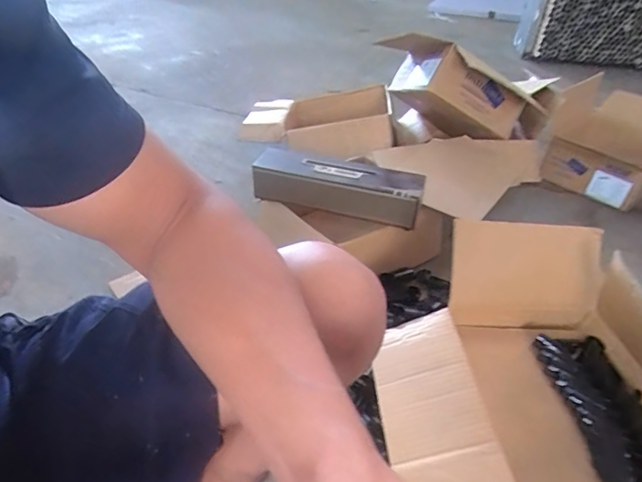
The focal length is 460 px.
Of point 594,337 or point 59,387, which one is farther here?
point 594,337

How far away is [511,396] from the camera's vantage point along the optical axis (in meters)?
0.676

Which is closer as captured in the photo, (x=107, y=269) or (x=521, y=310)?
(x=521, y=310)

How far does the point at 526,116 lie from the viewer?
140.8 centimetres

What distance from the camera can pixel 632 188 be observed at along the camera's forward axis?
132.7 cm

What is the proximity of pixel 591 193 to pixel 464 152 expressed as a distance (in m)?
0.497

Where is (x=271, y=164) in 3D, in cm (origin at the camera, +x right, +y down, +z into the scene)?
(-12.0, -18.6, 109.9)

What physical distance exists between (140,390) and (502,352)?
1.922 feet

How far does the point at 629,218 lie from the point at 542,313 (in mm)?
762

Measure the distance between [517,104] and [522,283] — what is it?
2.738 ft

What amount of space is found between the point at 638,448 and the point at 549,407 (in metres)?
0.114

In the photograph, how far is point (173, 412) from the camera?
0.362 m

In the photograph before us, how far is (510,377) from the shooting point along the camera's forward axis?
71.4 centimetres

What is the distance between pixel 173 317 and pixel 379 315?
173 mm

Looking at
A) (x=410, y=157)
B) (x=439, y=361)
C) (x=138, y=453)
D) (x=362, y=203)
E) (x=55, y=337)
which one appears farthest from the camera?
(x=410, y=157)

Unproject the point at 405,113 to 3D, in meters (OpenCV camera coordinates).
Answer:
(0.299, -0.450, 1.612)

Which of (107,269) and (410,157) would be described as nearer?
(107,269)

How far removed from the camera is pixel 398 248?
3.343 feet

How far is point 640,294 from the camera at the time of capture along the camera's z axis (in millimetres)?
637

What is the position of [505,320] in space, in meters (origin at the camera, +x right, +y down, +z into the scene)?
(0.309, 0.133, 0.765)

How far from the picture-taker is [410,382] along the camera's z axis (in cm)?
64.9

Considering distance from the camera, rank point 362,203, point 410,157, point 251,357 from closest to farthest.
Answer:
point 251,357 < point 362,203 < point 410,157

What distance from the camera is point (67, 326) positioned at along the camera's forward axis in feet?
1.359
